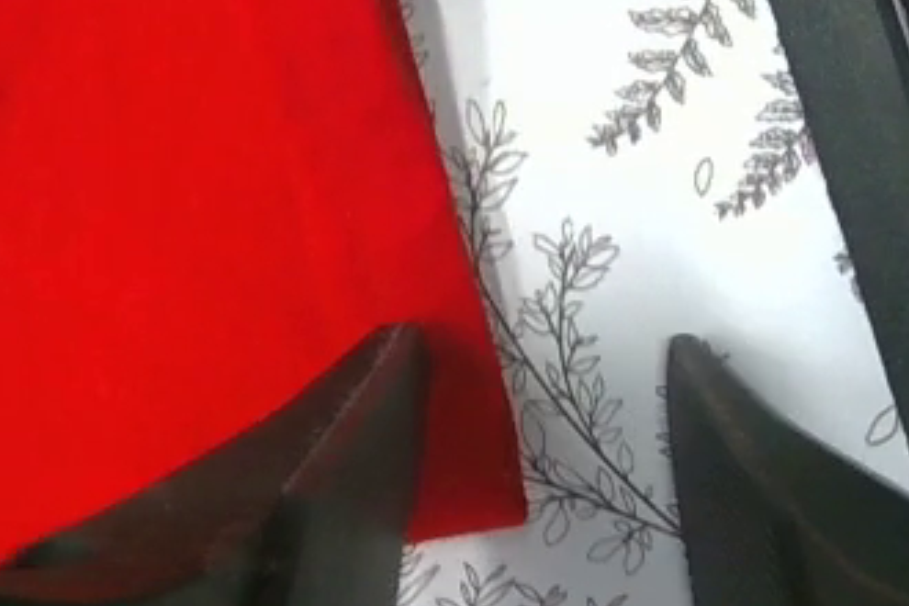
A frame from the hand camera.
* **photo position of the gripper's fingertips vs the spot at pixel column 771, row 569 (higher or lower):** higher
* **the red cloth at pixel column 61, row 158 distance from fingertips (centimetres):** 8
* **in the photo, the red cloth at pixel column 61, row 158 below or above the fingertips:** above
